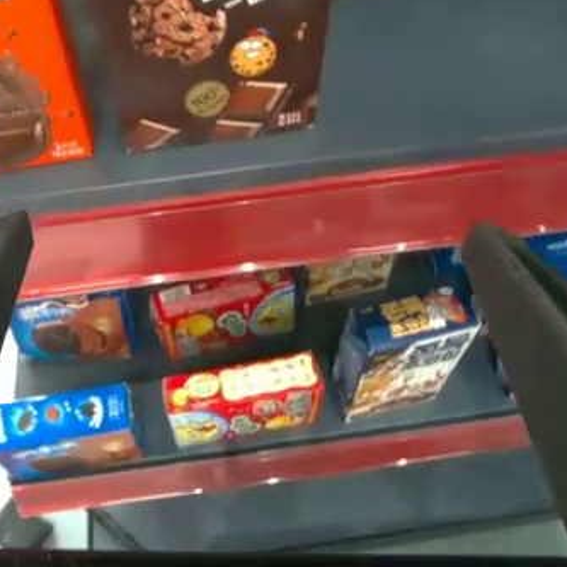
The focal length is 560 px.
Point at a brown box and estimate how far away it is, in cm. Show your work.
Location: (211, 19)
Edges: (106, 52), (322, 52)
Size in pixels = 322 - 106 = 216 px
Real size ≈ 8.5 cm
Distance from the camera = focal length · real size / size in pixels = 560 · 8.5 / 216 = 22.0 cm
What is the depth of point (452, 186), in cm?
24.7
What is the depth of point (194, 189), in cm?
24.2
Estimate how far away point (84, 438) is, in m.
0.51
